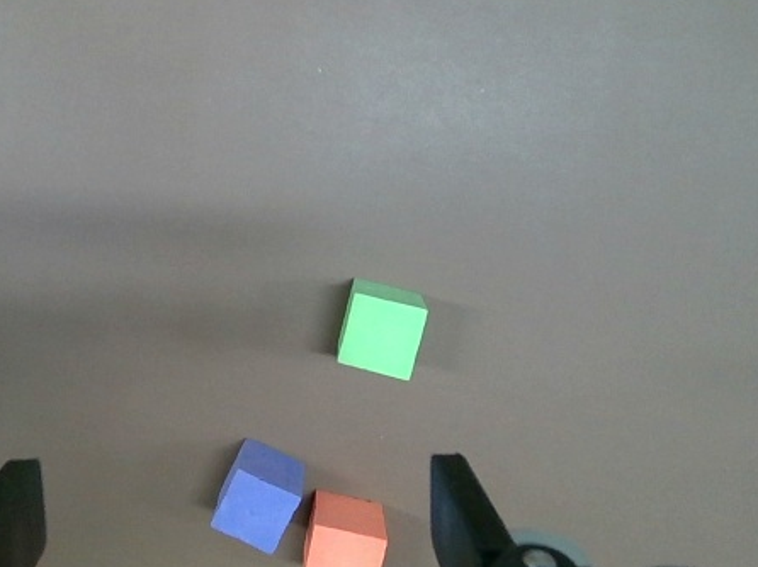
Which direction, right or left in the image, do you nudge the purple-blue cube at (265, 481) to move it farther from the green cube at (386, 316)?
left
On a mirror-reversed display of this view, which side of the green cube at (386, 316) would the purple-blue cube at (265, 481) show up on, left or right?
right
